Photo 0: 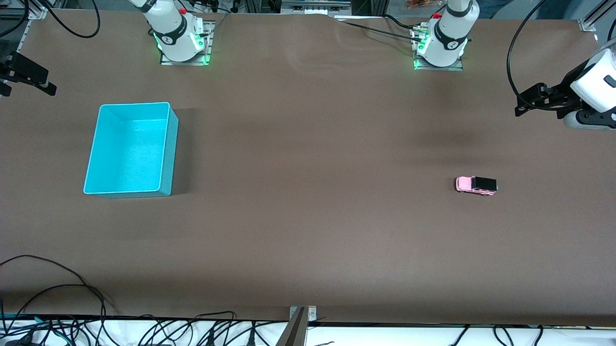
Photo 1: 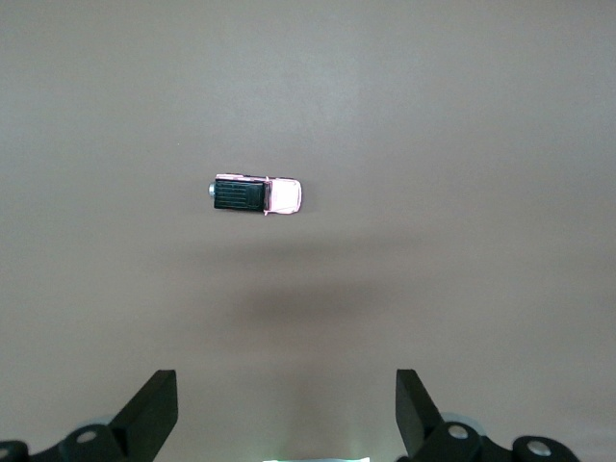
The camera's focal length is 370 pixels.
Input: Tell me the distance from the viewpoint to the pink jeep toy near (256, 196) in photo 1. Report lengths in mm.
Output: 522
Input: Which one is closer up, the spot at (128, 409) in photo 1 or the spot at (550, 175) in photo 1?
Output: spot at (128, 409) in photo 1
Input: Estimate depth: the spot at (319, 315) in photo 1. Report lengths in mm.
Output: 608
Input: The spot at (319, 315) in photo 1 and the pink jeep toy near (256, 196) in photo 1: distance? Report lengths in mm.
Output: 223
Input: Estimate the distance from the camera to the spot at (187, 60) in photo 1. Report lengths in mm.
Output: 528
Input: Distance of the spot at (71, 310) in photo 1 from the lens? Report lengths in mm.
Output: 604
